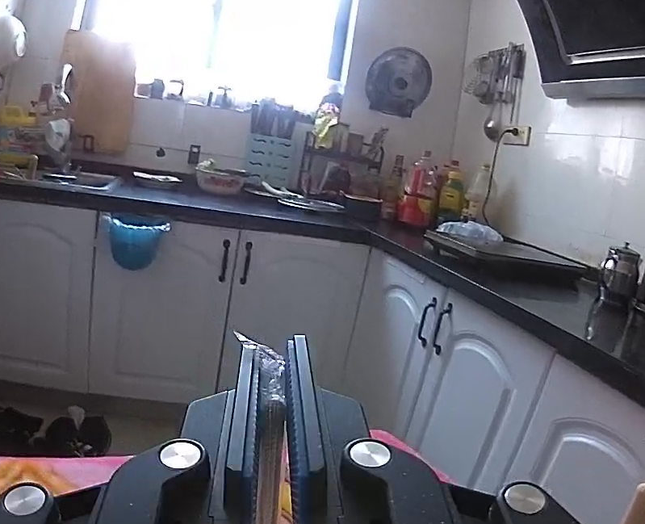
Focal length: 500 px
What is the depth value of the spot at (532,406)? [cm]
81.7 centimeters.
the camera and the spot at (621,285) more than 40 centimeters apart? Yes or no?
Yes.
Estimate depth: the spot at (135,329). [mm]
1385 millimeters.
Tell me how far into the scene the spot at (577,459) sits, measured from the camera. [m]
0.689 meters.
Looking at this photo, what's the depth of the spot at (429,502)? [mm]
69 millimeters.
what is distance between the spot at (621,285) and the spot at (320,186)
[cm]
116.8 centimeters.
